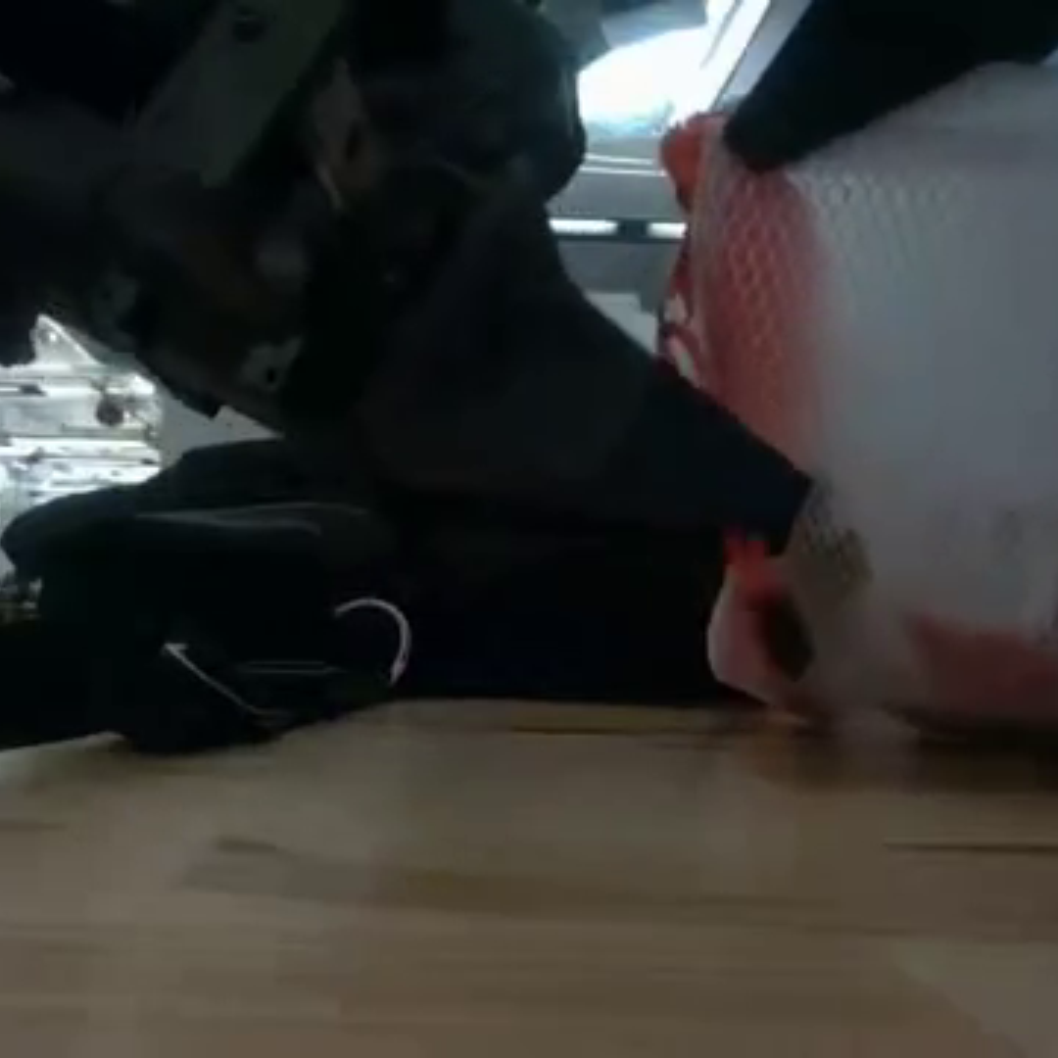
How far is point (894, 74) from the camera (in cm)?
16.7
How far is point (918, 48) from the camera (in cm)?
16.4
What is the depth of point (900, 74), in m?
0.17
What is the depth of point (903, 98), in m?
0.18
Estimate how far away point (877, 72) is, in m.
0.17
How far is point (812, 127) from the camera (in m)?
0.18
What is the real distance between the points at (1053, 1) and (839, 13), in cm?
3.2
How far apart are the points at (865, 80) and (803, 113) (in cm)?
1.1
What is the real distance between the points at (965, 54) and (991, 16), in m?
0.006
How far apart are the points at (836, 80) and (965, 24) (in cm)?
2.1
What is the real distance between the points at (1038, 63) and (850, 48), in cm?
10.8
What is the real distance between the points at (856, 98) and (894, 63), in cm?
0.8
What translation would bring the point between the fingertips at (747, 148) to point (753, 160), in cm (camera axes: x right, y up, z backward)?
0.0, -0.4, 0.3
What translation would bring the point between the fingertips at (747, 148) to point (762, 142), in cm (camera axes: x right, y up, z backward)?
0.1, -0.1, 0.5
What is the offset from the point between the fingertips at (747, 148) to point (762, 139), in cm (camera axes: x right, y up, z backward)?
0.1, 0.0, 0.5
